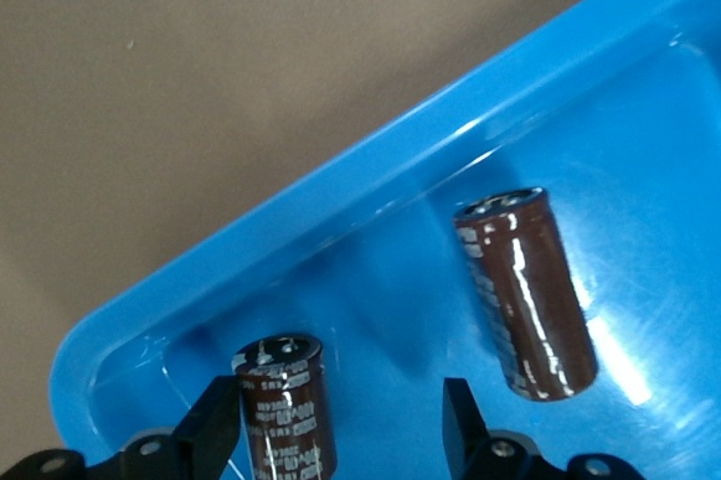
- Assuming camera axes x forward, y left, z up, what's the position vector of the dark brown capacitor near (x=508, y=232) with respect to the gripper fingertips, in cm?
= (-2.8, -5.0, 6.2)
